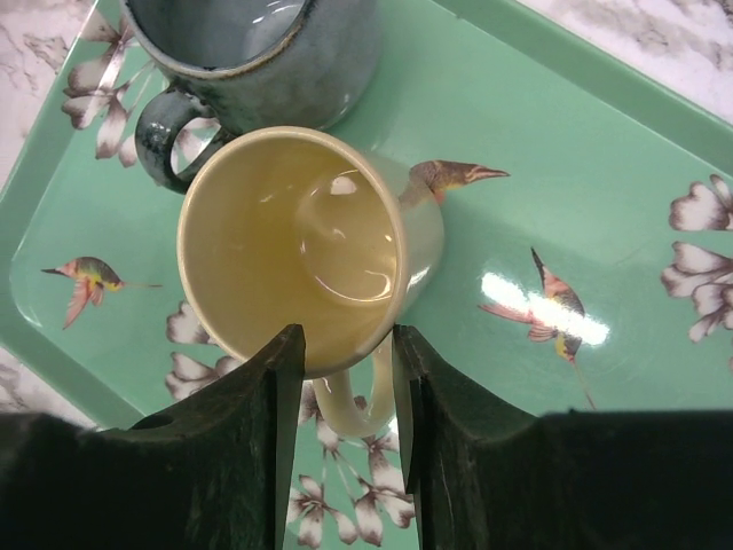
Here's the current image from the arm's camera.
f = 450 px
Prompt: Depth-wise, the point at (226, 309) or the point at (535, 72): which comes first?
Response: the point at (226, 309)

Prompt: Compute the depth of the point at (100, 80) in camera coordinates.
Response: approx. 26.4 cm

Prompt: Checking: how far is the point at (57, 169) from my camera right now?
Response: approx. 27.3 cm

Prompt: How do the point at (378, 283) and the point at (116, 157) compare, which is closer to the camera?
Response: the point at (378, 283)

Prompt: For this image, is the point at (489, 18) less than 9.4 cm away from the camera? (Y/N)
Response: N

Prompt: Could you tell me how far apart the point at (489, 18) and the point at (100, 80) really are?
Response: approx. 22.2 cm

